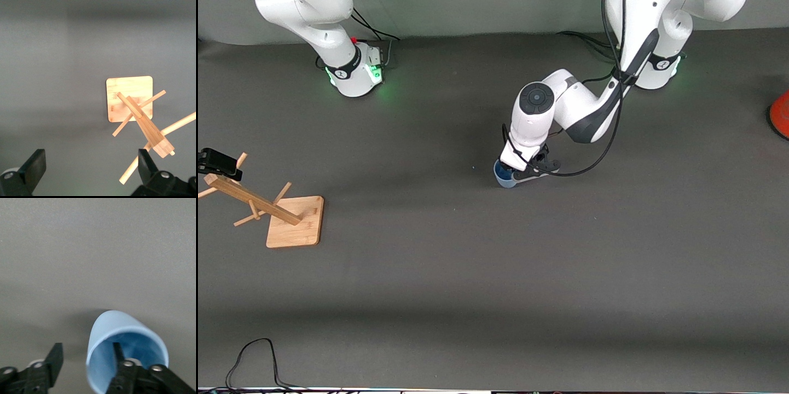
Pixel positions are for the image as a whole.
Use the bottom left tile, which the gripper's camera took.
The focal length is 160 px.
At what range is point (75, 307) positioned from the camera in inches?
9.50

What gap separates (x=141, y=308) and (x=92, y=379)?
134 mm

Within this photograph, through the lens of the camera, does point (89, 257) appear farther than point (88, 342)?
No

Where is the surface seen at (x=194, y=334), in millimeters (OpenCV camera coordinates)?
(160, 64, 261)

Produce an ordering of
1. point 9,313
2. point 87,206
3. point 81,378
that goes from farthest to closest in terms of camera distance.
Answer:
point 81,378, point 9,313, point 87,206

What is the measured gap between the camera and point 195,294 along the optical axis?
9.80 inches

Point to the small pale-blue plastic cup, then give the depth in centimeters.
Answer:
(123, 339), 22.7 centimeters

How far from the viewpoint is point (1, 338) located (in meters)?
0.243

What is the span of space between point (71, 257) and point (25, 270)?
70 millimetres

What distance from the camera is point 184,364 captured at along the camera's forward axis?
270mm

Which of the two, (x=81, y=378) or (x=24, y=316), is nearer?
(x=24, y=316)

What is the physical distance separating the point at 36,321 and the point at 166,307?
0.203m

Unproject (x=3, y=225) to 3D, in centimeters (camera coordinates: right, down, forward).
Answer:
(-12.9, -9.6, 21.5)

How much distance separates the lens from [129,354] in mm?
207

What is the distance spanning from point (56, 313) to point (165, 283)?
0.174 metres

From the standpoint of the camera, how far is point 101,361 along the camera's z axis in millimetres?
186

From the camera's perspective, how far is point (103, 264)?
23.2cm

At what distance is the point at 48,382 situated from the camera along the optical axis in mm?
99
